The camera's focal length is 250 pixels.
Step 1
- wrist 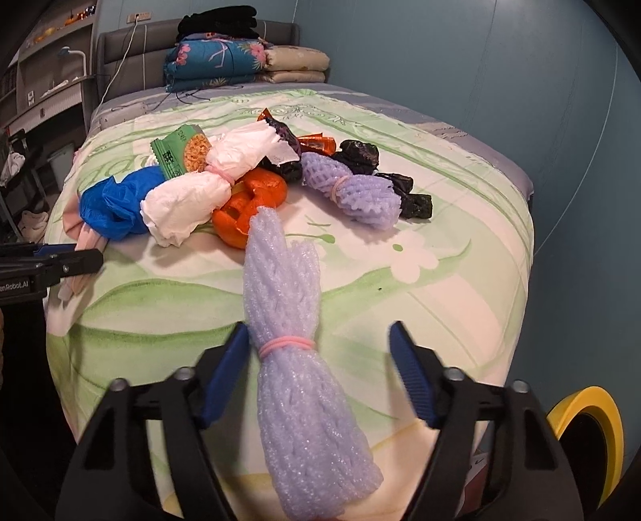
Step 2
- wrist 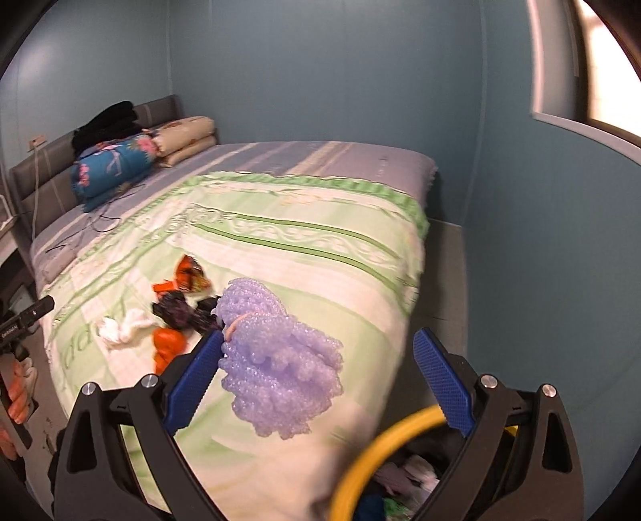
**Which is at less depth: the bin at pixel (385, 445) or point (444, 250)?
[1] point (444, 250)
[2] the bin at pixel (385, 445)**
2

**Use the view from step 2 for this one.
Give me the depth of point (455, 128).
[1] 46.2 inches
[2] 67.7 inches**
1

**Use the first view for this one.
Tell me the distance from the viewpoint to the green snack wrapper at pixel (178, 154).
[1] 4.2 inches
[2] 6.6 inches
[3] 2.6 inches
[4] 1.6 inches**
2

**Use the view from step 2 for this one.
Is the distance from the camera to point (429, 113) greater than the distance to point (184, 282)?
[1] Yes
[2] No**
1

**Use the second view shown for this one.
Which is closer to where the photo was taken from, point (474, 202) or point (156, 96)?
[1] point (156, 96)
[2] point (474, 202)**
2

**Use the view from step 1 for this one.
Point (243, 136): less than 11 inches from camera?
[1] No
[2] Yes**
2

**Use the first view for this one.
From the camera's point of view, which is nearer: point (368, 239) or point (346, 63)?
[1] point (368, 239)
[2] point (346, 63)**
1

